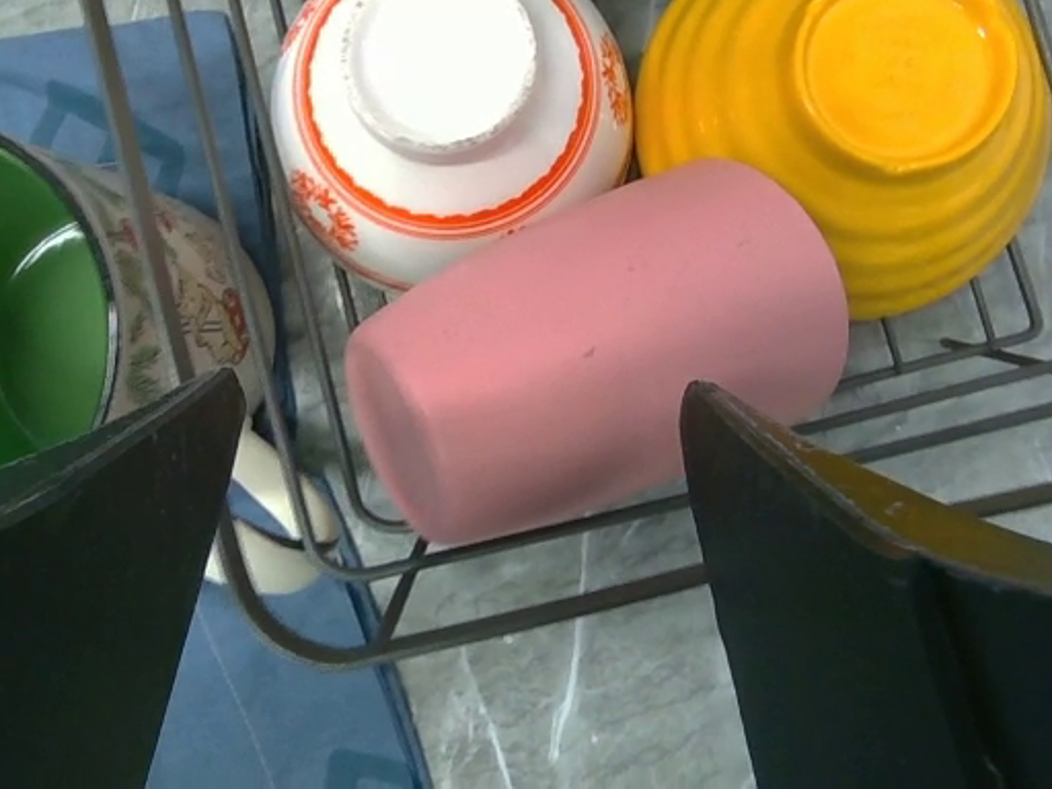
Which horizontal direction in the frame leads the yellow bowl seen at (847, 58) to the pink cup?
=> left
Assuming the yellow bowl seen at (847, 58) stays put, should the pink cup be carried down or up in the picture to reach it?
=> up
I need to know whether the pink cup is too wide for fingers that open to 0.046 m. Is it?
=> yes
